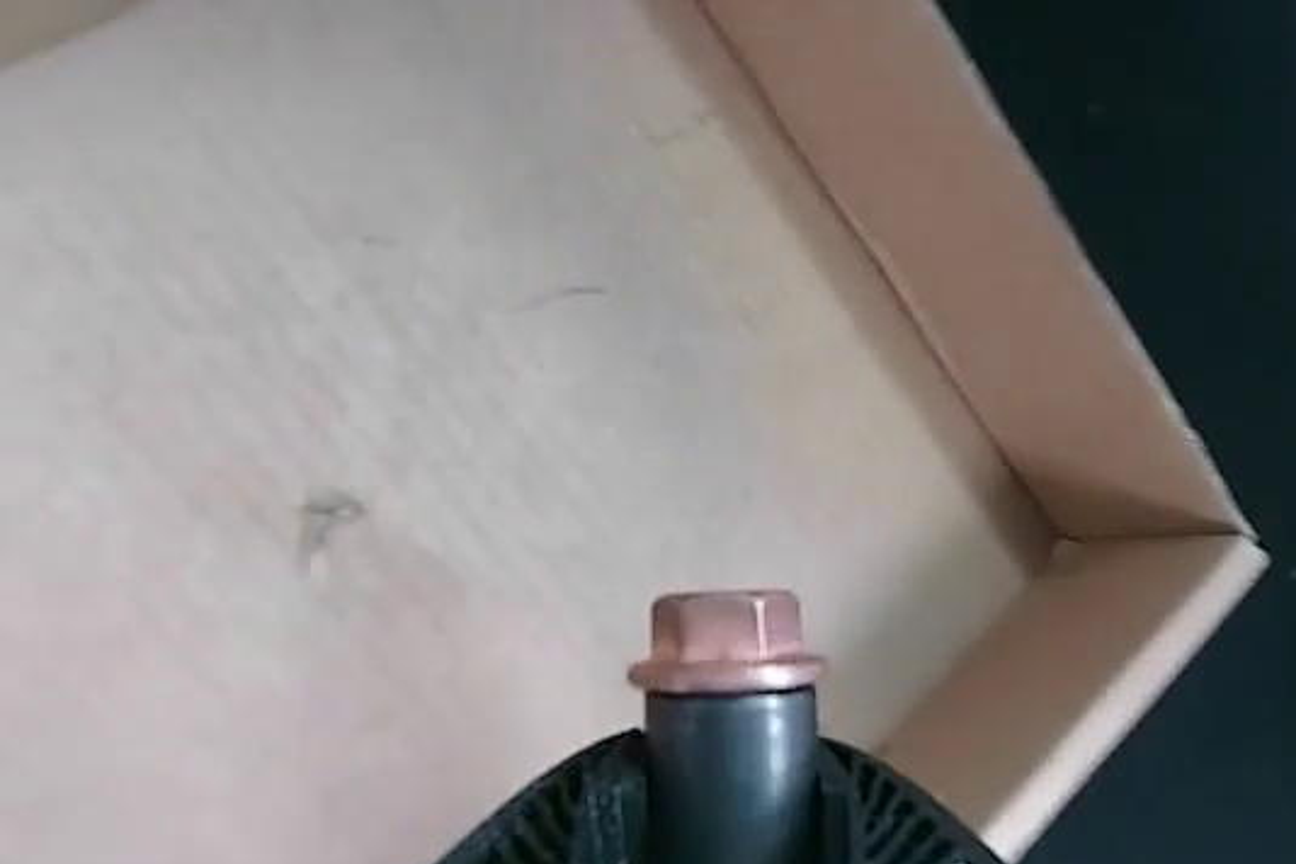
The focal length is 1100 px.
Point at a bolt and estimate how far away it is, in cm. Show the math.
Location: (724, 637)
Endpoints: (723, 590), (727, 690)
Size in pixels = sqrt((727 - 723)^2 + (690 - 590)^2) = 100 px
Real size: about 1.0 cm
Depth = focal length * real size / size in pixels = 1100 * 1.0 / 100 = 11.0 cm
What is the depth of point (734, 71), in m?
0.181
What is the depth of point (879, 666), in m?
0.187
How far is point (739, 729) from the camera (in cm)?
11.2
